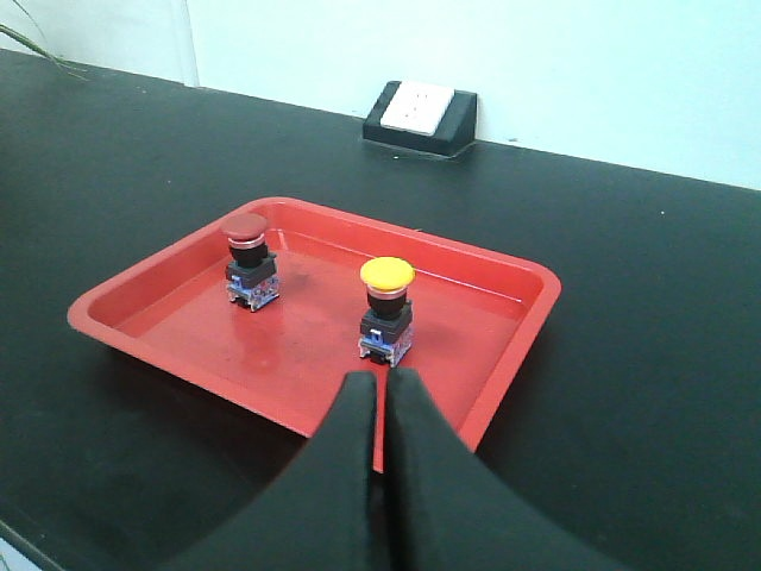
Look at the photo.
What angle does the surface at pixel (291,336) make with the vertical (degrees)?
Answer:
89
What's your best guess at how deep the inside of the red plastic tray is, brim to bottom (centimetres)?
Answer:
3.0
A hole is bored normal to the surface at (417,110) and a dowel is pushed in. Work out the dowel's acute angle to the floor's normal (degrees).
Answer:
32
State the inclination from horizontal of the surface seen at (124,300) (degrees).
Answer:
74
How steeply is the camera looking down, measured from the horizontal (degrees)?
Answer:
34
